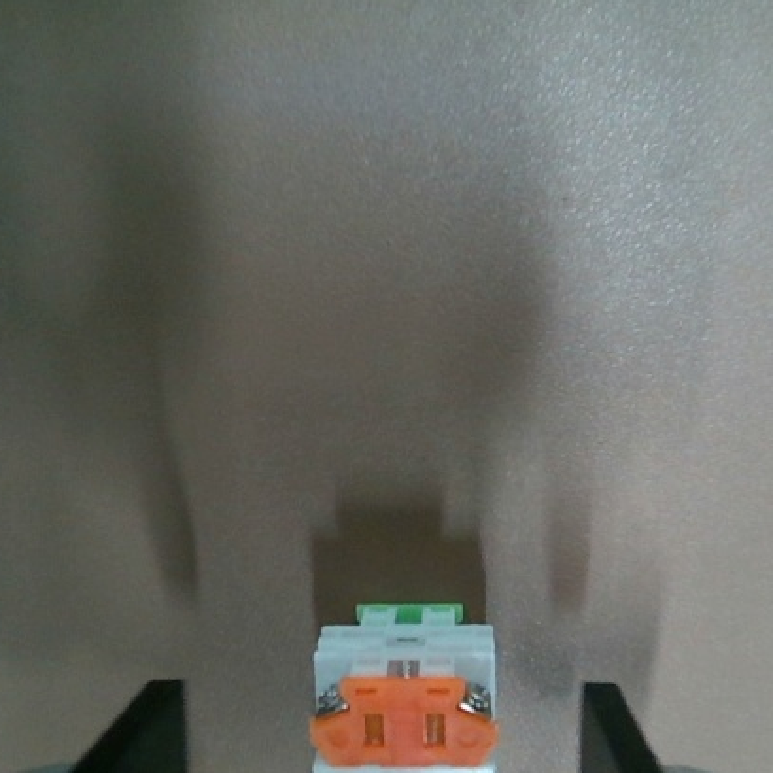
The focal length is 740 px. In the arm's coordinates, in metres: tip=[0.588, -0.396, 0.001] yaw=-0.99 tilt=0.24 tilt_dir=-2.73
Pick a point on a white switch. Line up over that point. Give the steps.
White switch: at (403, 741)
Where the gripper would land: (385, 704)
Gap right in the image ~ 0.006 m
Gap up in the image ~ 0.009 m, ignoring height (the point only appears below the landing spot because of the viewpoint)
Image right, in the arm's axes = (cos(yaw), sin(yaw)) = (cos(-0.99), sin(-0.99)) = (0.549, -0.836)
Image up, in the arm's axes = (-sin(yaw), cos(yaw)) = (0.836, 0.549)
Move = gap right * image right + gap up * image up = 0.006 * (0.549, -0.836) + 0.009 * (0.836, 0.549) = (0.011, 0.000) m
Goal = tip + move = (0.588, -0.396) + (0.011, 0.000) = (0.599, -0.396) m
Distance to move = sqrt(0.011**2 + 0.000**2) = 0.011 m
Lined up already (within 0.02 m)? 0.011 < 0.02, so yes
